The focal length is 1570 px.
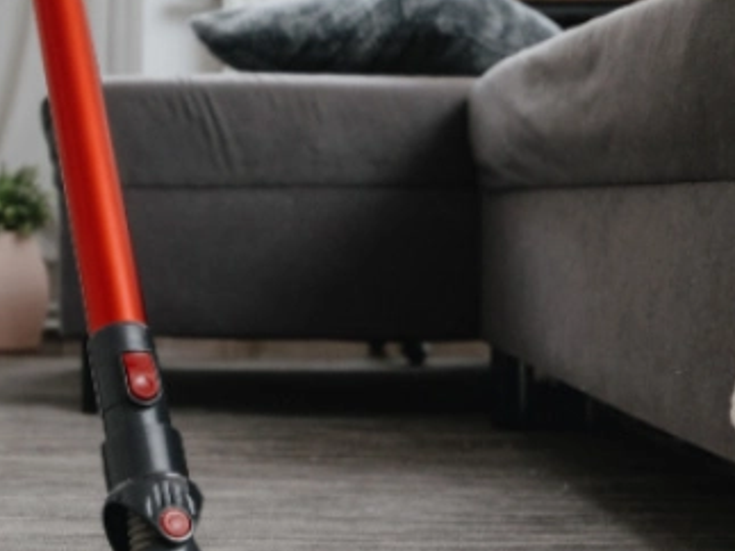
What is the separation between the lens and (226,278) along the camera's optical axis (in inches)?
74.7

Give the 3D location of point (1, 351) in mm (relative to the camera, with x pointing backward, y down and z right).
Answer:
(-2803, 137, -658)

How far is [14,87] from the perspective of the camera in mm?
3108

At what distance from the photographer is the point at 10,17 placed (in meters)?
3.11

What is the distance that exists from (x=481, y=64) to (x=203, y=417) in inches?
21.8

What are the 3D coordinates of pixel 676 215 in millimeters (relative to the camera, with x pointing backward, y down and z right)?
(-1106, -42, 215)

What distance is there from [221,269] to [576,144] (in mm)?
660

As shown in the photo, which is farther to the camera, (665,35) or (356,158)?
(356,158)

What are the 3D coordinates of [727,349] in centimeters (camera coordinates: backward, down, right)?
(-98, 5, 22)

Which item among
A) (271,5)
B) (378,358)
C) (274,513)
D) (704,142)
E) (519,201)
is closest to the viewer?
(704,142)

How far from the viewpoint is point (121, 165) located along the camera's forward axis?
1.88 m

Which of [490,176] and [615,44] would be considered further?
[490,176]

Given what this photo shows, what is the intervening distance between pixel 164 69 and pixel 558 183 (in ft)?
6.26

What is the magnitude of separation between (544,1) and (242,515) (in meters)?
1.74

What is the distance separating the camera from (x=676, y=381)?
3.56 feet

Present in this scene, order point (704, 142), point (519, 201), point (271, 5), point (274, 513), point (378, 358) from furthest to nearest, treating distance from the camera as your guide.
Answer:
1. point (378, 358)
2. point (271, 5)
3. point (519, 201)
4. point (274, 513)
5. point (704, 142)

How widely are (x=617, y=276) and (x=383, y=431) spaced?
557 mm

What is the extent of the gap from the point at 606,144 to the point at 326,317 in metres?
0.70

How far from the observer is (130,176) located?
1887 millimetres

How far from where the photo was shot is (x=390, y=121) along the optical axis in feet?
6.17

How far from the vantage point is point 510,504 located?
1.29 metres

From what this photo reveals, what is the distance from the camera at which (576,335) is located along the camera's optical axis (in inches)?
54.7
